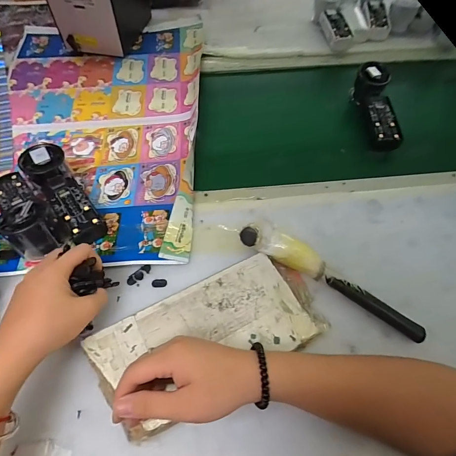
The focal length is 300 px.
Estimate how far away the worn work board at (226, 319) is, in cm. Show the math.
Edges: (102, 393), (308, 291)
Physical span across the view ≈ 24.4 cm
Apparent span = √((308 - 102)² + (393 - 291)²) = 230 px
Depth = focal length × physical span / apparent span = 300 × 24.4 / 230 = 31.8 cm
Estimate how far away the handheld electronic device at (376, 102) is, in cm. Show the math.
Edges: (365, 63), (384, 151)
Physical span across the view ≈ 14.8 cm
Apparent span = √((384 - 365)² + (151 - 63)²) = 90 px
Depth = focal length × physical span / apparent span = 300 × 14.8 / 90 = 49.3 cm
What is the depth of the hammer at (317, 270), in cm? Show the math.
Edges: (242, 227), (426, 332)
Physical span across the view ≈ 23.6 cm
Apparent span = √((426 - 242)² + (332 - 227)²) = 212 px
Depth = focal length × physical span / apparent span = 300 × 23.6 / 212 = 33.4 cm
